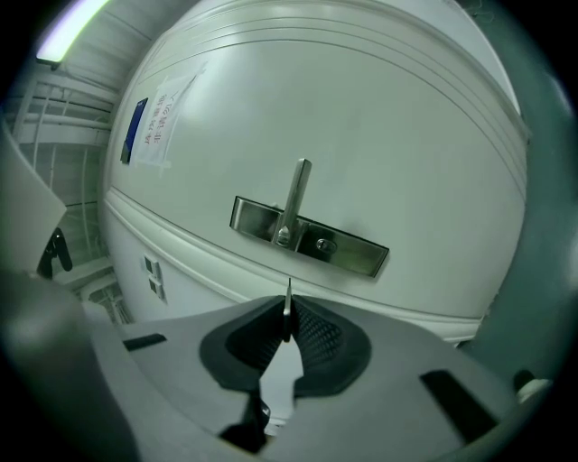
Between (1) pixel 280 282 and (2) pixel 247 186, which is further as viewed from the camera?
(1) pixel 280 282

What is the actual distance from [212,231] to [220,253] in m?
0.056

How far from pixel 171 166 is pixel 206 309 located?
0.453m

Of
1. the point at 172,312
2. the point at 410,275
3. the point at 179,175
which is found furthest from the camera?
the point at 172,312

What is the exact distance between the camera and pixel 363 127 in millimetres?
203

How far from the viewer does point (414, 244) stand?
0.747 feet

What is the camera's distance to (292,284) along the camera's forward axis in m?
0.292

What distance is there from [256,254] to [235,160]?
20.8 cm

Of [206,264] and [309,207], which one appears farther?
[206,264]

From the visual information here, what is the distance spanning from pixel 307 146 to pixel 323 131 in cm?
4.4

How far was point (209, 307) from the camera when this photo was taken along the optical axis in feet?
1.195

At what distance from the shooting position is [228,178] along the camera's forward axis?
26.6 centimetres

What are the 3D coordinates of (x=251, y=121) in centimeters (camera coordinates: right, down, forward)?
(-7.9, -22.4, 23.4)

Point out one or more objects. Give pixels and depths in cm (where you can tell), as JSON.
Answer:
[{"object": "lock plate", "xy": [307, 237], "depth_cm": 25.4}, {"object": "paper notice", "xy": [154, 118]}, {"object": "key", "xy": [287, 299]}]

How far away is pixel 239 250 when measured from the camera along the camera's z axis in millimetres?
296

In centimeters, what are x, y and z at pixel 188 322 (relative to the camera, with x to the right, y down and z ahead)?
(-5.1, 4.7, 5.1)

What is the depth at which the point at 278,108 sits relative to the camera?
0.220m

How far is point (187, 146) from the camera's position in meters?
0.267
